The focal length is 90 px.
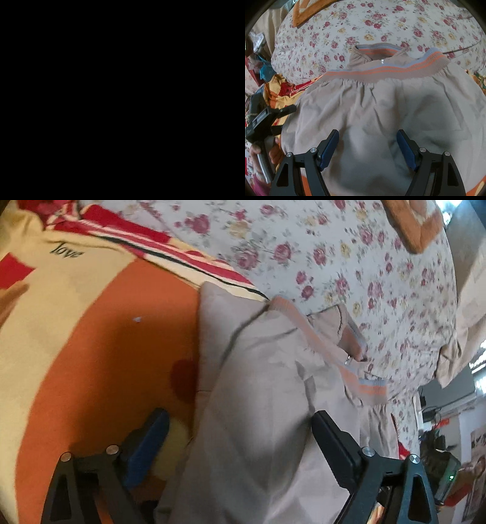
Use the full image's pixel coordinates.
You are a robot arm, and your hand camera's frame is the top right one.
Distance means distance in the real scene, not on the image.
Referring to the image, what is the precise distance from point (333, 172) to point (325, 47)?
1.158 ft

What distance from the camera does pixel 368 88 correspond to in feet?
0.535

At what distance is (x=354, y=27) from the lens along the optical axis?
20.4cm

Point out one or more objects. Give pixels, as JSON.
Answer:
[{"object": "flowered quilt", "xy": [365, 23]}]

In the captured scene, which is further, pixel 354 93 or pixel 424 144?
pixel 354 93

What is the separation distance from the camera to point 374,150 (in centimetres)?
9.5

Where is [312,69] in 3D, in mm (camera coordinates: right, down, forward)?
(-226, -156, 319)

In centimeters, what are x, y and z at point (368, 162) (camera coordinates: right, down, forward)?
(0.3, 6.2, 8.9)

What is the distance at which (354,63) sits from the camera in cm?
23.0

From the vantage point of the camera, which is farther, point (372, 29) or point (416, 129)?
point (372, 29)

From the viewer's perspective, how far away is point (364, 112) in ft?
0.434

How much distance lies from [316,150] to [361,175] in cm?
5.5

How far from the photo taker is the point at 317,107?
153 mm

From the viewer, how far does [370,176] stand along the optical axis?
7.8cm

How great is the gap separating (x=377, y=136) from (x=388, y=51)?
19.3 cm

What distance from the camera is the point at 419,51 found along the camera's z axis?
0.604 ft

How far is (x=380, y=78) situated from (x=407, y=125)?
0.102 metres
